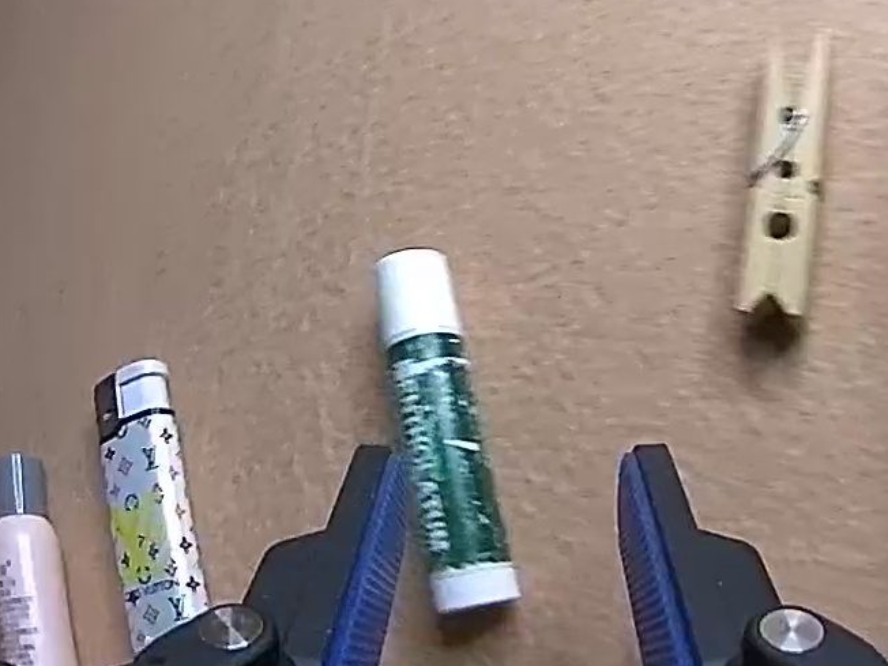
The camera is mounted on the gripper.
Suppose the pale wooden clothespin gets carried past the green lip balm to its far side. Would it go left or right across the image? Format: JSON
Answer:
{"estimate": "left"}
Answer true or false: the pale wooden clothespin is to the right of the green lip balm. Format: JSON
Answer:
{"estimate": "true"}
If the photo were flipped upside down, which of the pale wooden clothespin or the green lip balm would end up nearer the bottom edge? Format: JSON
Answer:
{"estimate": "the pale wooden clothespin"}
